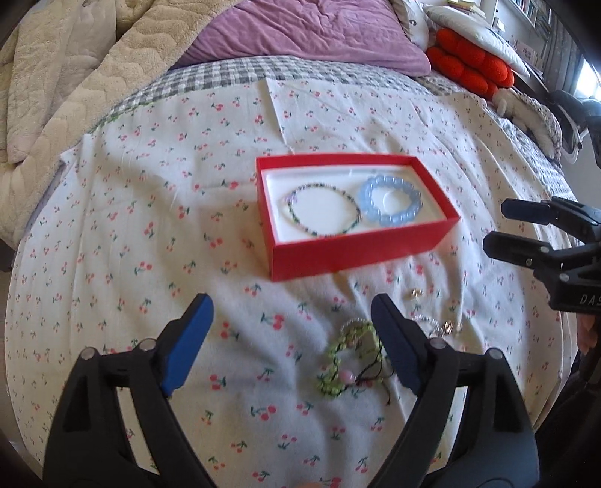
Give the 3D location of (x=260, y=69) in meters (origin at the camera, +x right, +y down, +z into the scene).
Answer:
(-0.054, -0.302, 0.337)

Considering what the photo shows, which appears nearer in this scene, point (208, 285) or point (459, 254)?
point (208, 285)

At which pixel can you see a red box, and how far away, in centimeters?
(349, 252), 17.1 centimeters

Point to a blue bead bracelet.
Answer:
(389, 205)

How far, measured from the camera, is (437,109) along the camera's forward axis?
36.5cm

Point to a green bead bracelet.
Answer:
(348, 360)

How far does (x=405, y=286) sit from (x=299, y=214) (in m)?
0.119

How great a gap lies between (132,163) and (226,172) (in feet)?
0.409

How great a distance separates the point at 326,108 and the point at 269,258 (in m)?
0.266

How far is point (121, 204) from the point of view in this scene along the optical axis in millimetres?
214

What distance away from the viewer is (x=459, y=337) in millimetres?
165

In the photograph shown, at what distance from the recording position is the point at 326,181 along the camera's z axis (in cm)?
20.6

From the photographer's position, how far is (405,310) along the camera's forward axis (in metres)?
0.181

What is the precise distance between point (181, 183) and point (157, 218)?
1.79 inches

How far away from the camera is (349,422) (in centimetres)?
12.8

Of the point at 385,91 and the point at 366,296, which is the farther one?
the point at 385,91

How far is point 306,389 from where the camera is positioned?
0.472 ft

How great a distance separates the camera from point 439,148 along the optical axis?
30.7cm

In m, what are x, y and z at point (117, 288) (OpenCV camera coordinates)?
(-0.162, 0.049, 0.168)

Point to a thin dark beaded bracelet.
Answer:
[322, 213]

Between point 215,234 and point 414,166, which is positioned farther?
point 414,166
